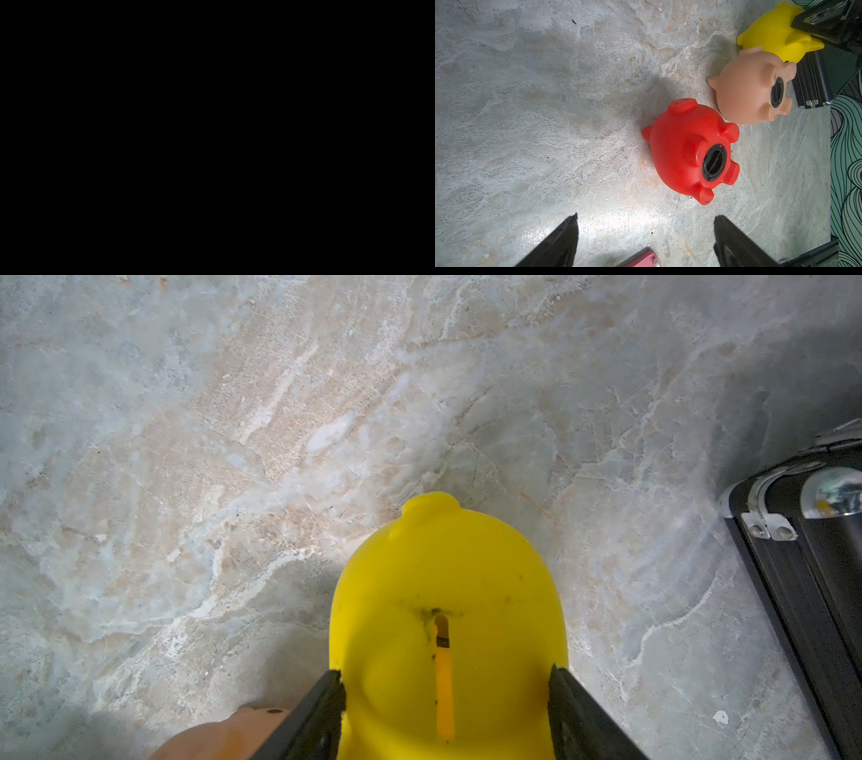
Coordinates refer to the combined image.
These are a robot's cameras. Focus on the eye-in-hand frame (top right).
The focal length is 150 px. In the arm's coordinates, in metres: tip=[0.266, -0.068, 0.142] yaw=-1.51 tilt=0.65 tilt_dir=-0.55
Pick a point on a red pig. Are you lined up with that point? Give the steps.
Red pig: pixel (679, 148)
Spot straight below the gripper: (608, 178)
Offset right in the image ≈ 0.060 m
Offset up in the image ≈ 0.040 m
Image right, in the arm's axes = (cos(yaw), sin(yaw)) = (cos(-1.51), sin(-1.51)) = (0.061, -0.998)
Image up, in the arm's axes = (-sin(yaw), cos(yaw)) = (0.998, 0.061)
Move = offset right · image right + offset up · image up = 0.060 · (0.061, -0.998) + 0.040 · (0.998, 0.061) = (0.044, -0.057) m
New position = tip + move = (0.266, -0.068) + (0.044, -0.057) = (0.310, -0.125) m
Length of the move = √(0.044² + (-0.057)²) = 0.072 m
Lined up (within 0.02 m)? 0.072 ≥ 0.02, so no
